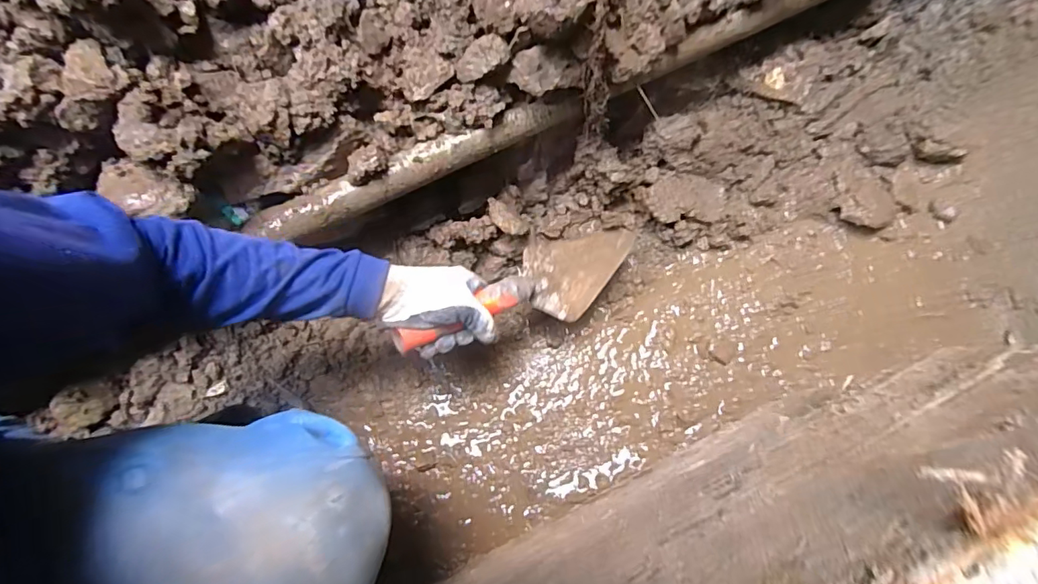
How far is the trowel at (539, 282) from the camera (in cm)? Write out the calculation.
Edge pixels: (395, 345), (635, 236)
Physical size ≈ 31.8 cm
Apparent size = sqrt((635 - 395)^2 + (345 - 236)^2) = 264 px
Focal length ≈ 510 px
Distance = focal length * physical size / apparent size = 510 * 31.8 / 264 = 61.4 cm
